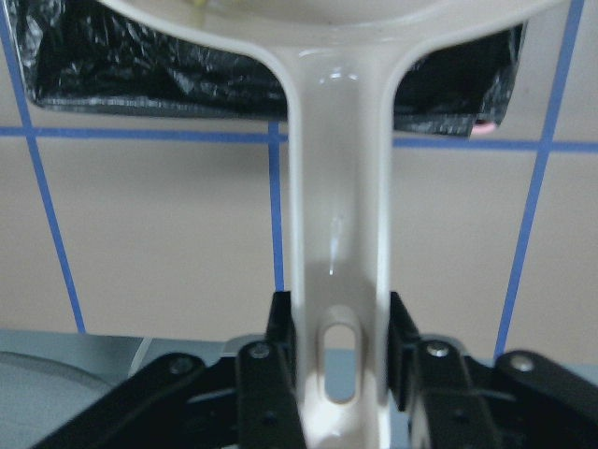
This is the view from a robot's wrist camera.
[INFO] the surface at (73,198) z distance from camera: 442 mm
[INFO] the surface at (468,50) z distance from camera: 316 mm
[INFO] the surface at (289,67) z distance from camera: 140 mm
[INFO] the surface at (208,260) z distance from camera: 457 mm
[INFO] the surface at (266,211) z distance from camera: 431 mm
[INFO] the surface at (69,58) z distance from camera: 343 mm
